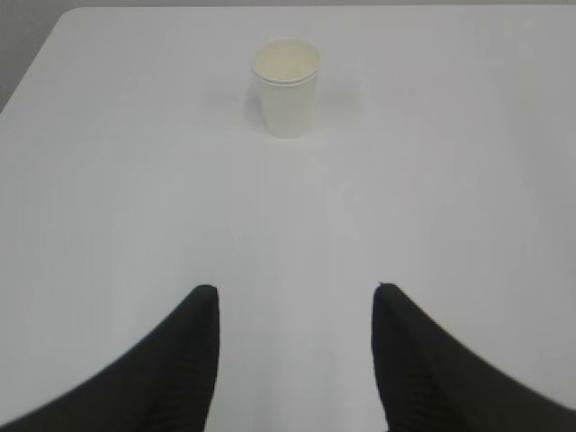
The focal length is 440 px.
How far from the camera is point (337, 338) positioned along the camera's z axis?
0.351 metres

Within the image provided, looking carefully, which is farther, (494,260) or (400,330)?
(494,260)

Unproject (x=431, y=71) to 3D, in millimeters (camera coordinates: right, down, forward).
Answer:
(180, -163, 558)

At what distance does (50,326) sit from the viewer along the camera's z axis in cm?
35.9

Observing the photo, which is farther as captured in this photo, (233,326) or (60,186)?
(60,186)

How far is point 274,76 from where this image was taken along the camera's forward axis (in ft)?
1.514

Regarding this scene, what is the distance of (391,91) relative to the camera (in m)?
0.536

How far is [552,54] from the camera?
575 millimetres

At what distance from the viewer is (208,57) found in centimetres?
58.4

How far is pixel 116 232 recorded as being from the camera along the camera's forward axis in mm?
415

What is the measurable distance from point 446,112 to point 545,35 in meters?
0.221

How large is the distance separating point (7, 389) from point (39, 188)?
7.80 inches

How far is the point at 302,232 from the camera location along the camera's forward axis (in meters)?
0.414

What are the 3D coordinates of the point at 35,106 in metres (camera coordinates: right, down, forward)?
(-0.298, -0.112, 0.527)

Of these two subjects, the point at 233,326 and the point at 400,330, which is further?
the point at 233,326

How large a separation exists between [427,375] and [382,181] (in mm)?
379

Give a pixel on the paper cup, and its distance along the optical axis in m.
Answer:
(288, 87), 0.428 m

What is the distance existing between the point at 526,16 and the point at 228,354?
60.8 cm
